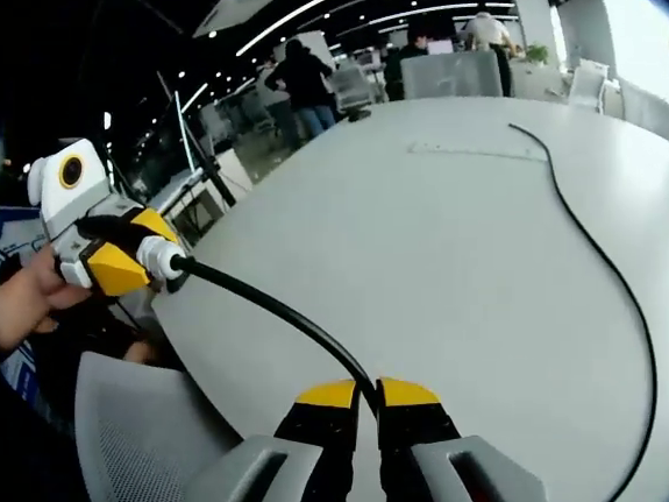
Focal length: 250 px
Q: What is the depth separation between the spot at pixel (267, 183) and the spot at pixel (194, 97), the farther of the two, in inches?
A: 120.3 in
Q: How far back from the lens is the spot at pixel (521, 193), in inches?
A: 11.0 in
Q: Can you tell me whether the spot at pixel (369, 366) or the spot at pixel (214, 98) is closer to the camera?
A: the spot at pixel (369, 366)
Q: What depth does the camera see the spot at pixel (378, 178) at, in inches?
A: 17.9 in
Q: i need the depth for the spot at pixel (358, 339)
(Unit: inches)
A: 9.1 in
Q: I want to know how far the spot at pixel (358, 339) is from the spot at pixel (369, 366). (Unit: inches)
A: 1.3 in
